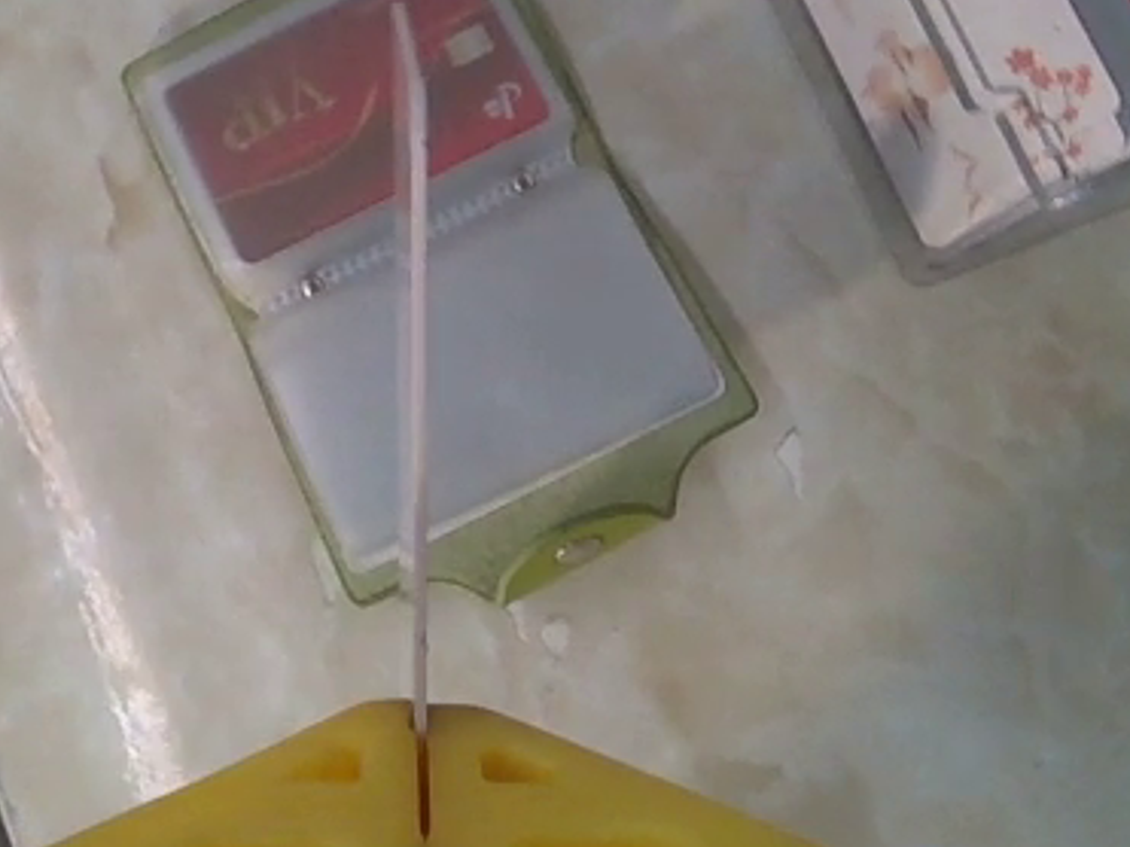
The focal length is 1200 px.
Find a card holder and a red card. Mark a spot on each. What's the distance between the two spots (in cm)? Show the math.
Card holder: at (580, 367), depth ≈ 28.1 cm
Red card: at (281, 123), depth ≈ 30.6 cm
Offset in the image plane ≈ 9.5 cm
Depth offset = 30.6 - 28.1 = 2.5 cm
Straight-line distance = sqrt(offset in the image plane^2 + depth offset^2) = sqrt(9.5^2 + 2.5^2) = 9.8 cm
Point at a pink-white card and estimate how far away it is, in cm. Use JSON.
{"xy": [988, 102], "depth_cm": 26.5}
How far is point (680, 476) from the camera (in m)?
0.273
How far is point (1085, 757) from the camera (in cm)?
27.4
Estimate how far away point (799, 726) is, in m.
0.282
